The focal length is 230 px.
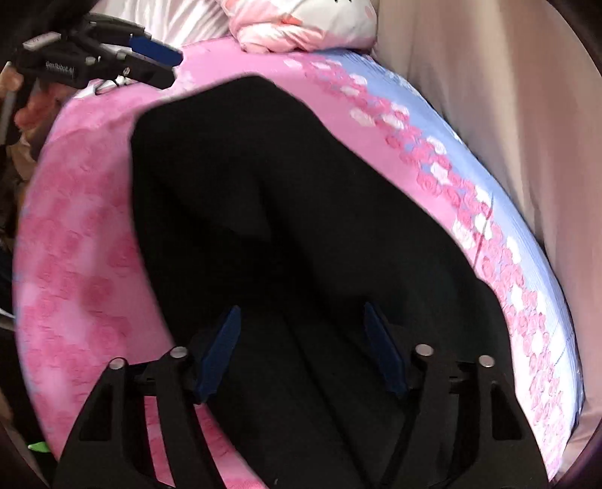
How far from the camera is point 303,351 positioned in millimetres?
123

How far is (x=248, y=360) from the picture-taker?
0.116m

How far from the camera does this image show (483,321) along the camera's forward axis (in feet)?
0.428

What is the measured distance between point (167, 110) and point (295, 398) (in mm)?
249

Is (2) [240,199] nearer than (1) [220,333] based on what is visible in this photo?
No

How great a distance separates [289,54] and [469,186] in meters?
0.414

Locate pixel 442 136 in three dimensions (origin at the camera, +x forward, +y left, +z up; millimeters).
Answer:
(303, -237, 180)

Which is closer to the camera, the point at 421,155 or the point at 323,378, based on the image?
the point at 323,378

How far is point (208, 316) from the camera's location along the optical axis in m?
0.126

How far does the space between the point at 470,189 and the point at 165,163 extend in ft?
1.165

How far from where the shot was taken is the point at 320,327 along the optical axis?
0.129 metres

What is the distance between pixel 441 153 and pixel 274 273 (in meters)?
0.299

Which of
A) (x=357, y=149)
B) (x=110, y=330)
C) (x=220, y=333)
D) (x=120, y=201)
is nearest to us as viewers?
(x=220, y=333)

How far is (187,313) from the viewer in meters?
0.125

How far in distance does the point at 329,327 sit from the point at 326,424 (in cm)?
6.1

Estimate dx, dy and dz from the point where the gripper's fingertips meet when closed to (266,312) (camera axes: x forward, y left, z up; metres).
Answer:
(0.001, 0.021, -0.003)

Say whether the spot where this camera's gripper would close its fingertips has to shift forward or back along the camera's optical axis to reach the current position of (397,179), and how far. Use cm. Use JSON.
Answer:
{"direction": "forward", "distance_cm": 9.2}

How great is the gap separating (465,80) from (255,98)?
1.131 feet

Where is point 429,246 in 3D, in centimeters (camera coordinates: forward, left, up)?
(14.9, -9.3, -0.2)

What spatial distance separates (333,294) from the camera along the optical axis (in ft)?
0.413

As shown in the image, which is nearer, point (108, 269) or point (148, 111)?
point (108, 269)

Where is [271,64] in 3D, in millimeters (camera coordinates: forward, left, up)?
(315, 50, 315)

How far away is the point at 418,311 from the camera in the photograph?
128 millimetres

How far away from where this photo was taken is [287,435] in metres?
0.099

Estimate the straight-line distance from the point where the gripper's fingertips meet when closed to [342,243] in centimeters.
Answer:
4.4

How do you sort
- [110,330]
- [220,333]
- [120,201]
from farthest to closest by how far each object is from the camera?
[120,201] → [110,330] → [220,333]

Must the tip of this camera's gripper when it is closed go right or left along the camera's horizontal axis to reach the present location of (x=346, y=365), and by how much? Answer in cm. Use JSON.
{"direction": "right", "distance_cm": 2.6}
